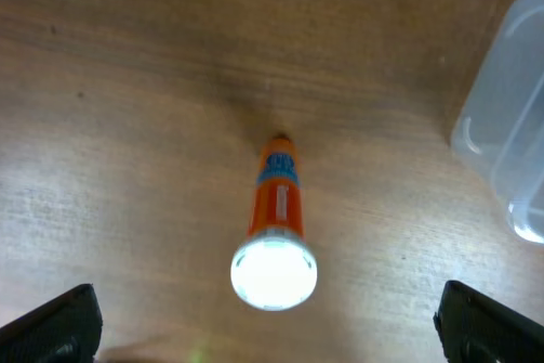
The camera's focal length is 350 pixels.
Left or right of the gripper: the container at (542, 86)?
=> right
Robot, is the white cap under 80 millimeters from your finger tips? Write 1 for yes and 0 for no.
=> 1
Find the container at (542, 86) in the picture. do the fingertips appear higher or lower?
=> lower
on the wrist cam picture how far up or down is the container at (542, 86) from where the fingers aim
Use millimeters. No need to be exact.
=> 38 up
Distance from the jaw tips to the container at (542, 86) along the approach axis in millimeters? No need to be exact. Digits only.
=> 99
